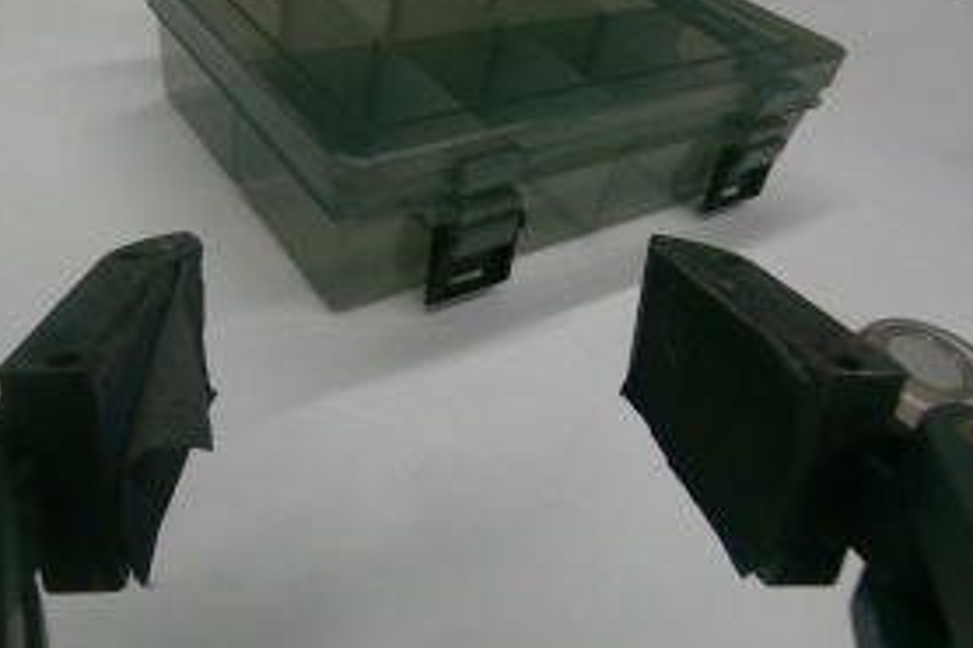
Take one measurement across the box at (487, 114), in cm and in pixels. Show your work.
Real size ≈ 20.7 cm
Endpoints: (197, 132), (816, 95)
Size in the image = √((816 − 197)² + (132 − 95)²) = 620 px
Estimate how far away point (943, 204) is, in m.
0.299
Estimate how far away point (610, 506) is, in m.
0.173
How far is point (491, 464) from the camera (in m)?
0.177
